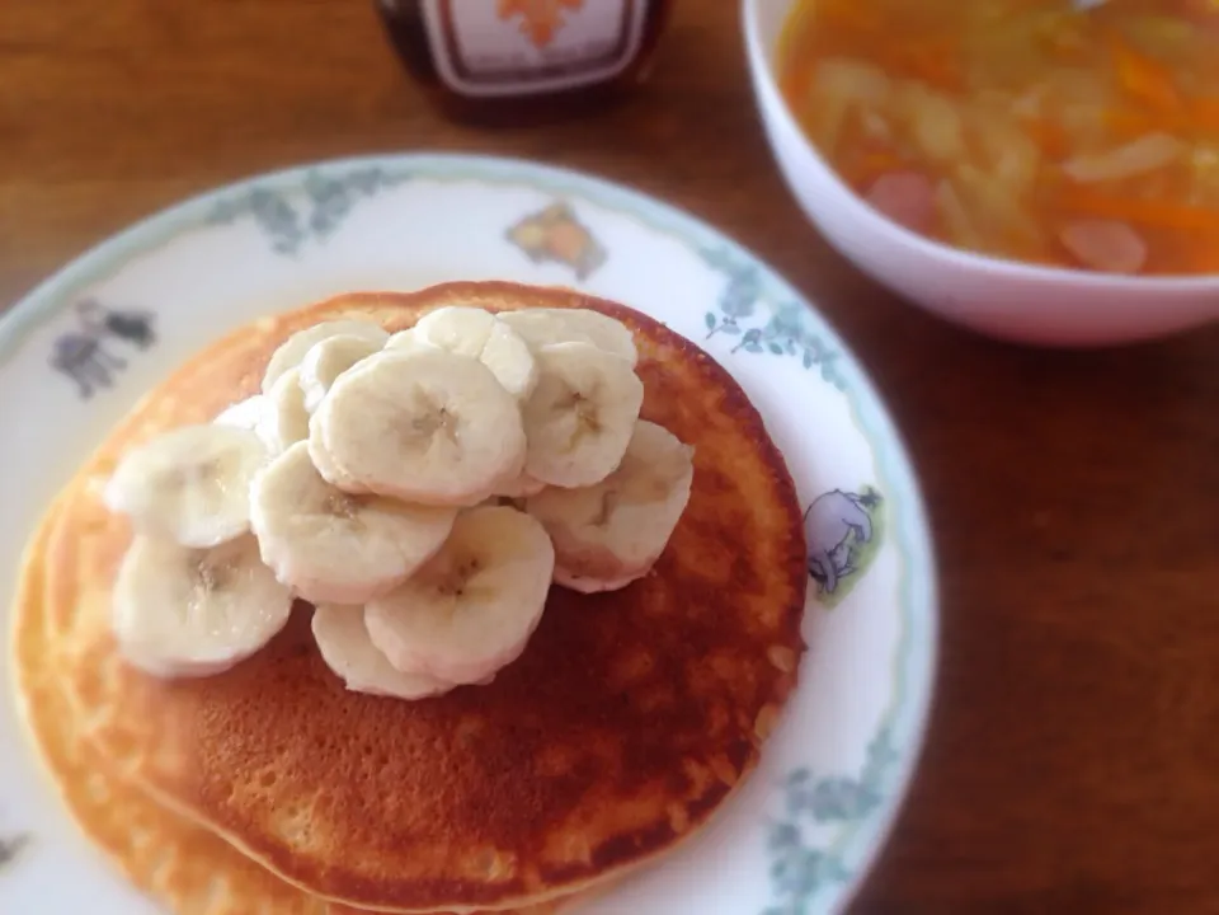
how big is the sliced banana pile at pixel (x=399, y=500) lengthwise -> ~9.8 centimeters.
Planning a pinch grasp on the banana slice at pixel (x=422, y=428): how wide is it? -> ~3.4 centimeters.
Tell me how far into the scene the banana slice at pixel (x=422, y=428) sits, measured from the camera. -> ~28.2 centimeters.
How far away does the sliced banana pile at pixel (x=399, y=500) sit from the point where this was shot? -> ~28.6 centimeters.
